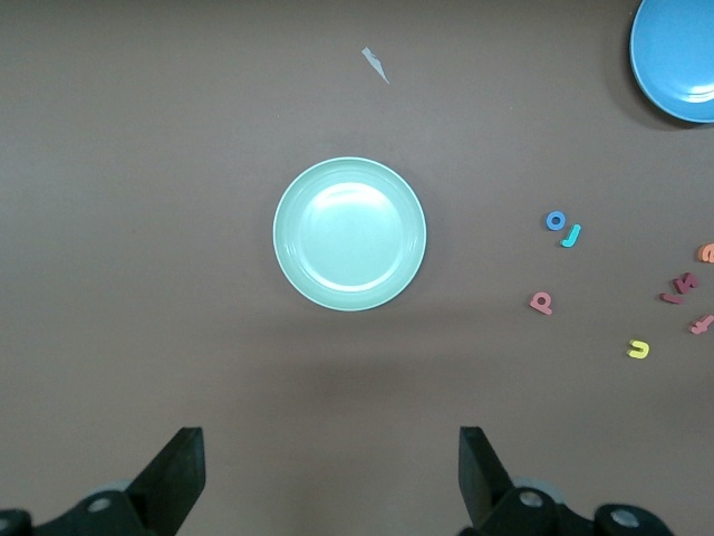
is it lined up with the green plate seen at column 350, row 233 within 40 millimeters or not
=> No.
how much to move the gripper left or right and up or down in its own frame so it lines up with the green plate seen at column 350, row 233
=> Left by 3 millimeters / up by 77 millimeters.
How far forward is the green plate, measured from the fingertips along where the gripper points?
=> 420 millimeters.
